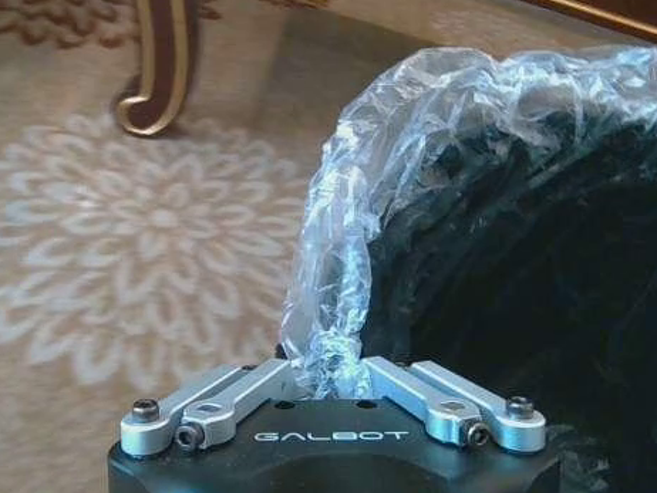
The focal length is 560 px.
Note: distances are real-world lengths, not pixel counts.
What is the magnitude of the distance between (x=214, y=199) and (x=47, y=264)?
216mm

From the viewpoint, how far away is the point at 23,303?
51.1cm

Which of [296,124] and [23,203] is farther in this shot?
[296,124]

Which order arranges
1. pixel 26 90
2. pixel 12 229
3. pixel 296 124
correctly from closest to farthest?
pixel 12 229 < pixel 26 90 < pixel 296 124

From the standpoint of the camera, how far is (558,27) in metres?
1.640

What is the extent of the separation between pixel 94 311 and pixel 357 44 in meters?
0.837

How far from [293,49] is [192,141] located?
38.9cm

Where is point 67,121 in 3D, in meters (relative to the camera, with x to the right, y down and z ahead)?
(-0.345, -0.165, 0.710)

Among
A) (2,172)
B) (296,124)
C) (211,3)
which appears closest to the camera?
(2,172)

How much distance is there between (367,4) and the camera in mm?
1330

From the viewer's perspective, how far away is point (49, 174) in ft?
2.081

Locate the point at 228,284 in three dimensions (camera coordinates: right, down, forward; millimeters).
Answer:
(-109, 42, 603)

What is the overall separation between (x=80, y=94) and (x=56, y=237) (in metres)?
0.284

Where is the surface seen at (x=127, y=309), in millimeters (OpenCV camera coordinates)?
(-198, 62, 541)

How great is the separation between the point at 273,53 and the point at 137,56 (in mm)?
258

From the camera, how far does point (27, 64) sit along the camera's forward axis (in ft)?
2.526

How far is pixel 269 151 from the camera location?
79.7 cm

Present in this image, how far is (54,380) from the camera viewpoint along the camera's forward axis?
470mm

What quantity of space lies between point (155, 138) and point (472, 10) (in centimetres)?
112.3

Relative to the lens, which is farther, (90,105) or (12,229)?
(90,105)

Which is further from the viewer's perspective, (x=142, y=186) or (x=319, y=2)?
(x=319, y=2)

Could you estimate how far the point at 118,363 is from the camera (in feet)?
1.638

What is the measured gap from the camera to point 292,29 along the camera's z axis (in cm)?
111.5
